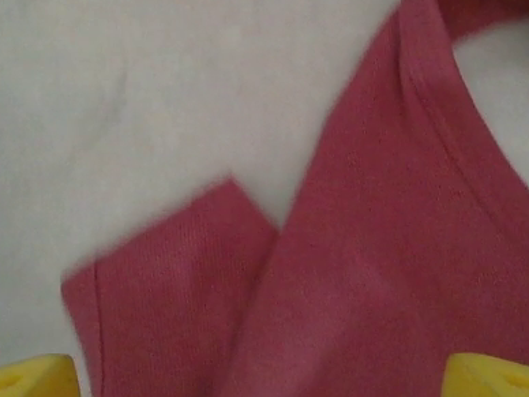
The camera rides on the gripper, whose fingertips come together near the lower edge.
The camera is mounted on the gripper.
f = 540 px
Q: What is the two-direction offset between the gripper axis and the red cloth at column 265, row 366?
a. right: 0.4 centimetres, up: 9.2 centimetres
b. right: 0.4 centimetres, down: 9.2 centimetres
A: b.
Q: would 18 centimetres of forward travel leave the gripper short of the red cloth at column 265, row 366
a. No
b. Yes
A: a.
